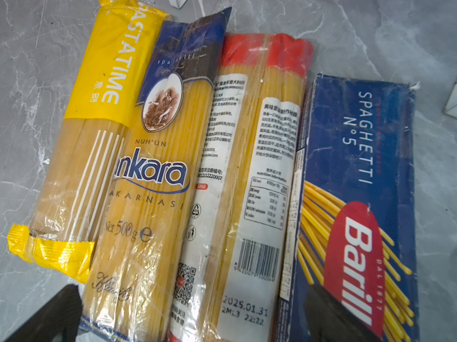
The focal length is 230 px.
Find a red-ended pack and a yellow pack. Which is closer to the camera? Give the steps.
Red-ended pack: pixel (249, 178), depth ~ 17.0 cm
Yellow pack: pixel (94, 142), depth ~ 20.2 cm
Comparison: 17.0 < 20.2
Closer to the camera: red-ended pack
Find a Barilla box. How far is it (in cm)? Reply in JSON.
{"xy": [375, 142], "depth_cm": 15.8}
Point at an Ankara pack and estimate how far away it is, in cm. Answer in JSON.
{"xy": [155, 184], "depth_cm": 17.5}
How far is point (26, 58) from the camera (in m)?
0.30
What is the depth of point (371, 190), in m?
0.15
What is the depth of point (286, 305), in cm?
14.7
